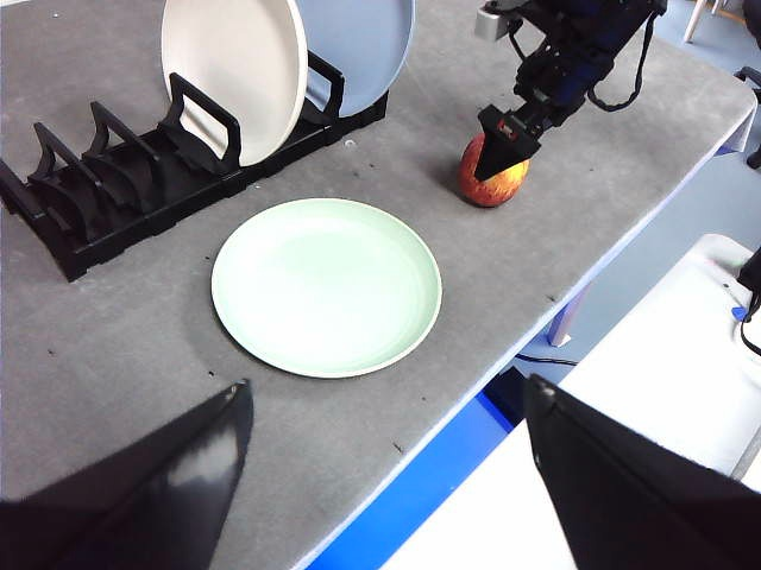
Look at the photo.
Along the gripper's pointing direction, would the plate at pixel (326,285) lie beyond a 6 inches advance? Yes or no?
Answer: Yes
Find the left/right offset of the plate at pixel (326,285) relative to the tips of the gripper.
Answer: From here, 2.3 inches left.
